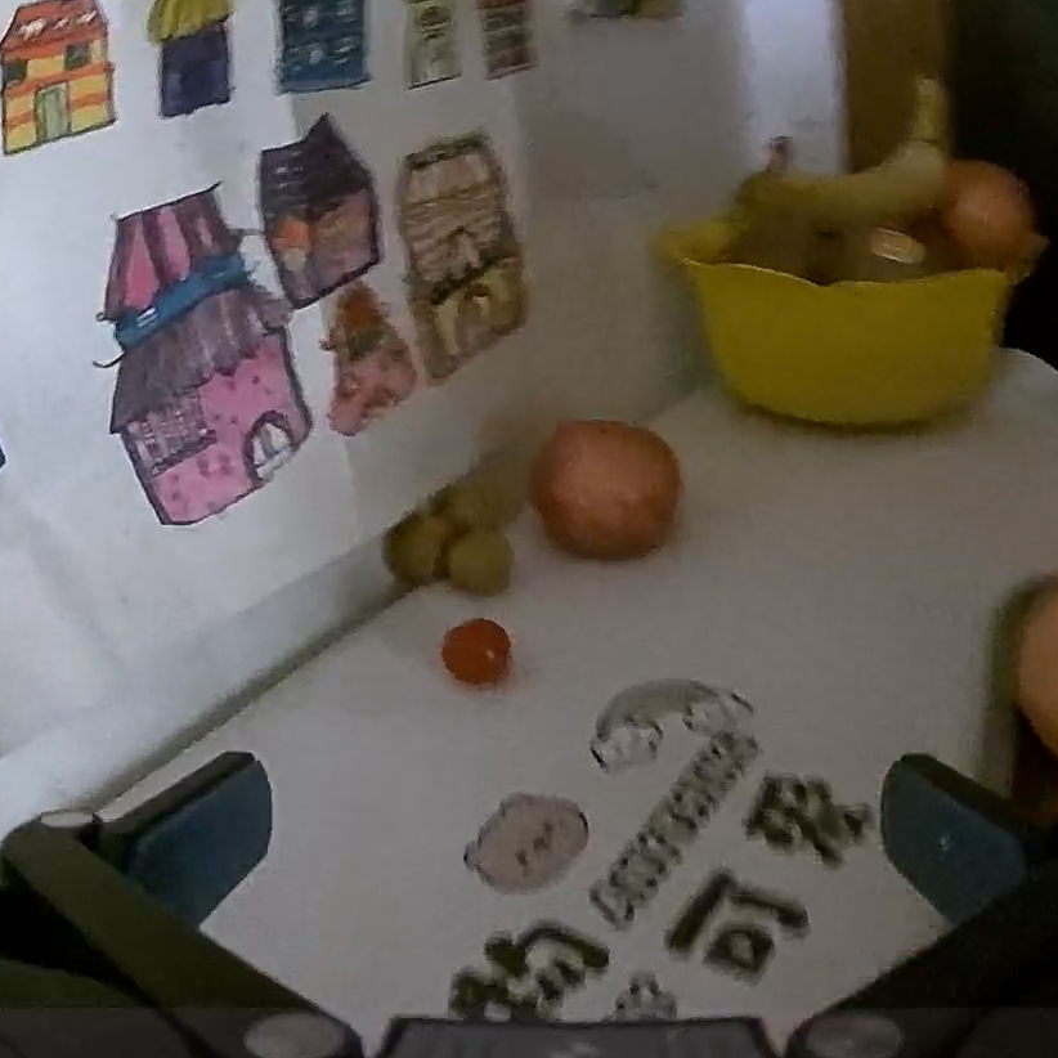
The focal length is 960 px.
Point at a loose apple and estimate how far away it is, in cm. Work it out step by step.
Position in the image: (609, 489)
Opposite edges: (529, 491), (682, 491)
Apparent size = 682 - 529 = 153 px
Physical size ~ 6.7 cm
Depth = focal length * physical size / apparent size = 960 * 6.7 / 153 = 42.0 cm
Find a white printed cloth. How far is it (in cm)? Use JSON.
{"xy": [696, 837], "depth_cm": 27.4}
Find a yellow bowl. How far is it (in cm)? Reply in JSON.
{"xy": [851, 335], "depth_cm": 45.3}
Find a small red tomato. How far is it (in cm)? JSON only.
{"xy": [478, 653], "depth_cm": 34.4}
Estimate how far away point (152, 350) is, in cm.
29.5
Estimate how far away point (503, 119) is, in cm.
41.3
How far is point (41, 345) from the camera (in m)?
0.261
